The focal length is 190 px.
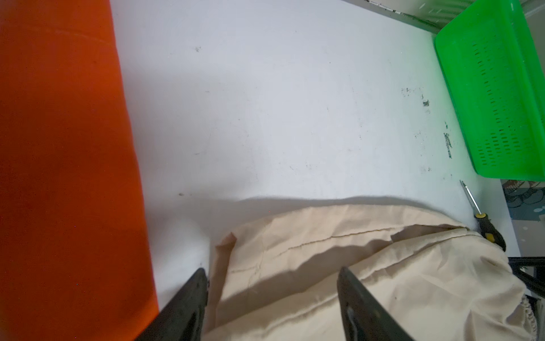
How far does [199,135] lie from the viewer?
134 mm

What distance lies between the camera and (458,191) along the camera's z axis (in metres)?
0.355

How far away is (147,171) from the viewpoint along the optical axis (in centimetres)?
11.6

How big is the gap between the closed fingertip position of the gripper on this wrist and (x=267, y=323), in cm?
4.6

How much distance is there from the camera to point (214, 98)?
0.471 feet

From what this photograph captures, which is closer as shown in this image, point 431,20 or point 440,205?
point 440,205

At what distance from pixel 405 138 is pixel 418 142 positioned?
3.9cm

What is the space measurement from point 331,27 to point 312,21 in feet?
0.105

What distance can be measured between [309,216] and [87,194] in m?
0.143

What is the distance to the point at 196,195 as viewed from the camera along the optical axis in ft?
0.421

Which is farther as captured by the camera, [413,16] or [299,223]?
[413,16]

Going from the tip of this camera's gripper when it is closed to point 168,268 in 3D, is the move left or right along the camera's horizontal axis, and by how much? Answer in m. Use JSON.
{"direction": "left", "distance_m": 0.061}

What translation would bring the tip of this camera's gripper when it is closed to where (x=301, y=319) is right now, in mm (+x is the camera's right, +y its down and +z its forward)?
(21, 44, 33)

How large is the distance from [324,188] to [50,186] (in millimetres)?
180

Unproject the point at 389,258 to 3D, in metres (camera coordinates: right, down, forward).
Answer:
(0.114, 0.083, 0.185)

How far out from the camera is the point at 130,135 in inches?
4.14

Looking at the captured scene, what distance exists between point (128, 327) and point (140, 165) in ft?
0.254

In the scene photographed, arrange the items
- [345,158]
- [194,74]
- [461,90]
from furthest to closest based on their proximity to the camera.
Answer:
[461,90] > [345,158] > [194,74]

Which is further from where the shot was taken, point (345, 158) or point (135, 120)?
point (345, 158)

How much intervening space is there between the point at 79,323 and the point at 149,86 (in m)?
0.119

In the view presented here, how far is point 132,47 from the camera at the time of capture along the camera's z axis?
0.397ft

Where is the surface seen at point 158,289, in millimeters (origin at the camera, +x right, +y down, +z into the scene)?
(-66, 67, 111)

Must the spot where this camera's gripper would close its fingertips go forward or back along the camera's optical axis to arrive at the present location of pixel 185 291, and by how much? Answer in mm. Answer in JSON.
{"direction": "back", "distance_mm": 18}

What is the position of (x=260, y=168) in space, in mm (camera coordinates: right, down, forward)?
(-9, 2, 154)

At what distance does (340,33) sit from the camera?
239mm

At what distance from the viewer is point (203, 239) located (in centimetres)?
12.7

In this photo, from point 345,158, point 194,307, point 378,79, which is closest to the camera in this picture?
point 194,307
